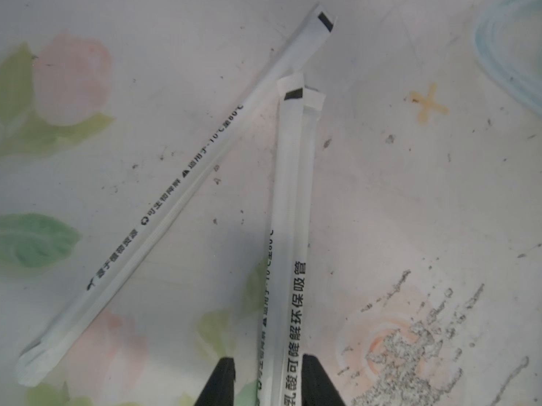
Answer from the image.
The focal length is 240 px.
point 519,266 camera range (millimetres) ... 141
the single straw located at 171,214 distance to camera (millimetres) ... 124
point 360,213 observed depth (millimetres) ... 134
